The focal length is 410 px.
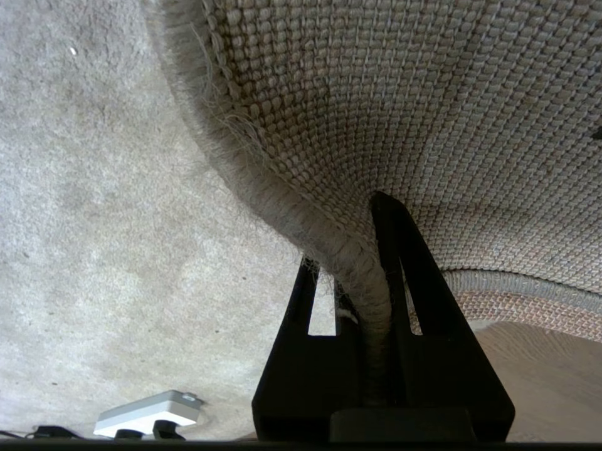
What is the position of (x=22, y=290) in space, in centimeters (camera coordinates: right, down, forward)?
(-25.4, 6.0, 38.9)

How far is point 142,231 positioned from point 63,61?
0.459 feet

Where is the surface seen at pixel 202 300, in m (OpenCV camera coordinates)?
(-0.090, 0.071, 0.387)

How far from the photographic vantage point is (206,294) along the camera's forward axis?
1.238ft

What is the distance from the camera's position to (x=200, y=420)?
0.661 m

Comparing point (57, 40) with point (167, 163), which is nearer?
point (57, 40)

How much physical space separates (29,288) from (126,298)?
0.086 m

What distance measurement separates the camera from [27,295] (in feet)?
1.294

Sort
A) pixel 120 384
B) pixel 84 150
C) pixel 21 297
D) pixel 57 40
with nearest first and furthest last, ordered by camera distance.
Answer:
1. pixel 57 40
2. pixel 84 150
3. pixel 21 297
4. pixel 120 384

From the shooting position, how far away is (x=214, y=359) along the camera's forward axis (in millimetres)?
483

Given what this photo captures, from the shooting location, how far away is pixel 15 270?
0.364 meters

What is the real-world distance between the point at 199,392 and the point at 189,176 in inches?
15.80

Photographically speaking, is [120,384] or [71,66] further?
[120,384]

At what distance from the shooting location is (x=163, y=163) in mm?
262

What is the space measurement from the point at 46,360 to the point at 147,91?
436 millimetres

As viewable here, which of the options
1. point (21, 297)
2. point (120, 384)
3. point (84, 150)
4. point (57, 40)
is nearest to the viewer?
point (57, 40)

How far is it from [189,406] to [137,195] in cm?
40.4

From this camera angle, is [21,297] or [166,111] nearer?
[166,111]

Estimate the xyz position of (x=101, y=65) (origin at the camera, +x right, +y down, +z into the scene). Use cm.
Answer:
(-9.8, -7.9, 20.8)

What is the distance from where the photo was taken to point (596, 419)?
540mm

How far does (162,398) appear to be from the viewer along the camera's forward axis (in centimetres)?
56.9

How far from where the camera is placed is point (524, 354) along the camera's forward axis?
1.348 ft

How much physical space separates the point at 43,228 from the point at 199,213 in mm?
123
